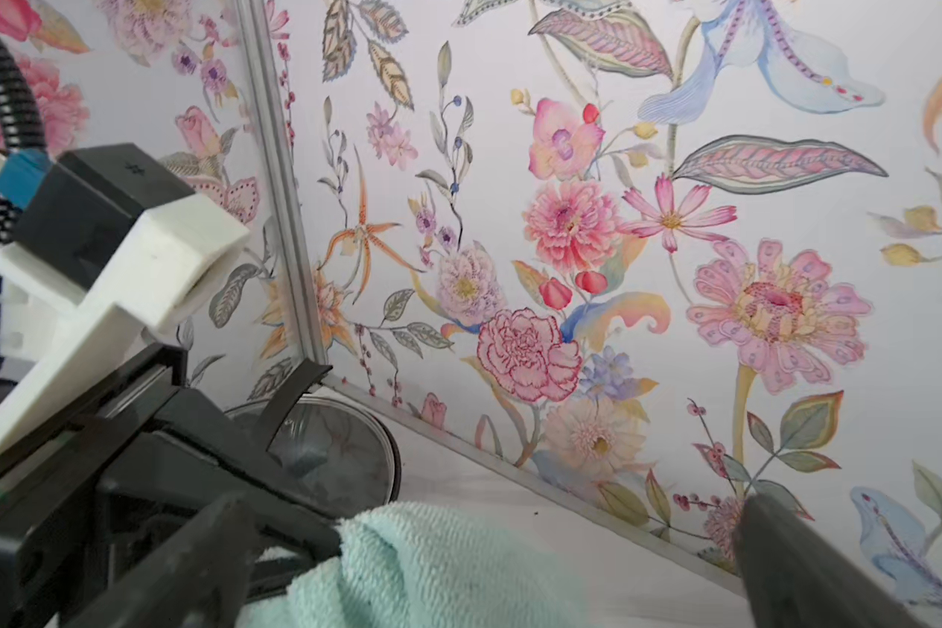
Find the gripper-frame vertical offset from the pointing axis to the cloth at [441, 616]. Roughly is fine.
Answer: down by 6cm
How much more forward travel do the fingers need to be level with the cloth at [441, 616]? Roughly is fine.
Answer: 2cm
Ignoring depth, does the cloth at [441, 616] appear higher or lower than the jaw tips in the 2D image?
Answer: lower
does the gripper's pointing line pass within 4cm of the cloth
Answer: no
